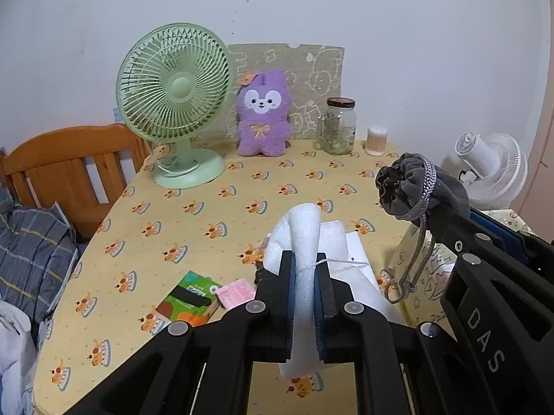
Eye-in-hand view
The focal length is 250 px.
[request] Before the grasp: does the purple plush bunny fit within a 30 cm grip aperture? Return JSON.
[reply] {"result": true}
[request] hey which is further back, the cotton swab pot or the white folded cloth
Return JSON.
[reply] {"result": "cotton swab pot"}
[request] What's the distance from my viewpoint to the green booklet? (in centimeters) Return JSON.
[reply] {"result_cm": 24.3}
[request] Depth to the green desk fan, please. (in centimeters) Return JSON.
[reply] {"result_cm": 35.3}
